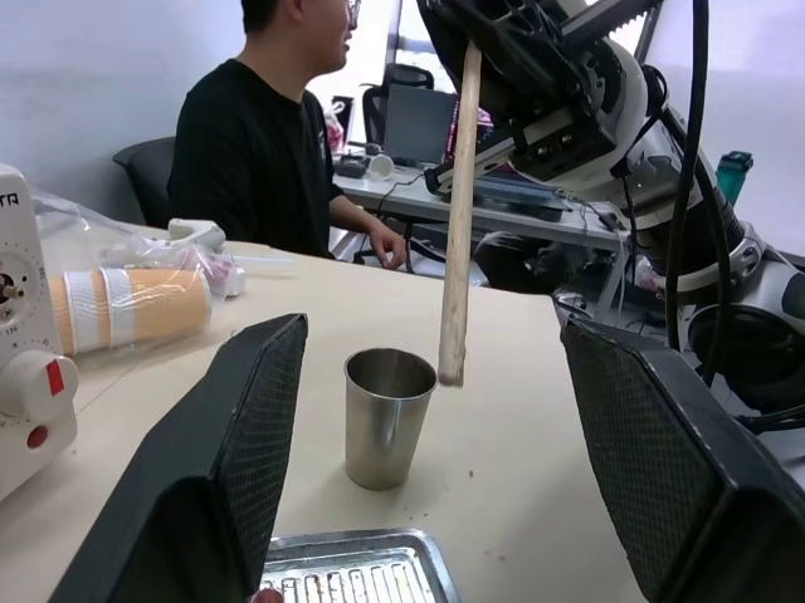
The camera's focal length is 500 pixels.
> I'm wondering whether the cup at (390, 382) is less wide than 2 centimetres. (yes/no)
no
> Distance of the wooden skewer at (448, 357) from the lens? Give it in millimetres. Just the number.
106
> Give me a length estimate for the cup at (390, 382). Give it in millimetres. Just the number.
94
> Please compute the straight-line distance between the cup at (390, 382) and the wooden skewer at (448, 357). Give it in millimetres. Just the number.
254
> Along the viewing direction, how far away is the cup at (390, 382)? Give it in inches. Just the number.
14.0
